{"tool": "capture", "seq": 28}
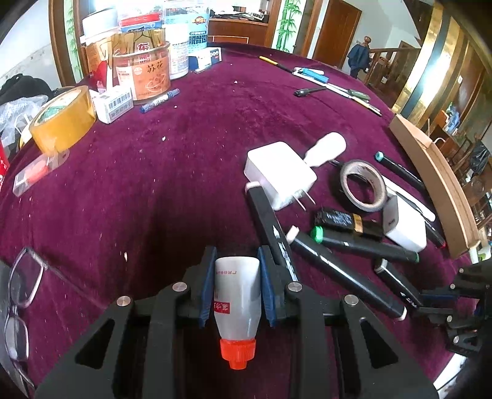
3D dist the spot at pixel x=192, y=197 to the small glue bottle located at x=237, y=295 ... 3.4 inches.
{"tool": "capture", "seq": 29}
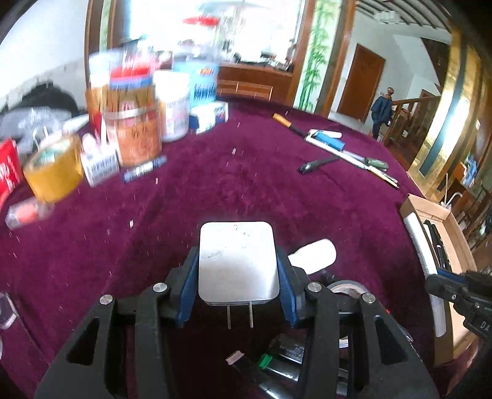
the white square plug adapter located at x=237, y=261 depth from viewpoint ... 4.0 inches.
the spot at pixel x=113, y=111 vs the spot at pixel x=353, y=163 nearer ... The spot at pixel x=113, y=111.
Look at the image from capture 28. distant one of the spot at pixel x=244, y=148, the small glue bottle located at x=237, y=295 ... The spot at pixel x=244, y=148.
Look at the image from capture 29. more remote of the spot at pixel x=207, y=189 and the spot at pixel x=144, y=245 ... The spot at pixel x=207, y=189.
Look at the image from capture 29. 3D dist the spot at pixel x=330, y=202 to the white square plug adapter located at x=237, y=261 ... 7.5 inches.
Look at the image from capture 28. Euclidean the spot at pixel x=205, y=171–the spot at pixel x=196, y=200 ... 1.2 inches.
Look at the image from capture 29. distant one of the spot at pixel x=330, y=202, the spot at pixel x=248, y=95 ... The spot at pixel x=248, y=95.
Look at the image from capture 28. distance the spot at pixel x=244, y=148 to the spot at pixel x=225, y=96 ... 4.7 inches.
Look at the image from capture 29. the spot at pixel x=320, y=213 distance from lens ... 8.7 inches.
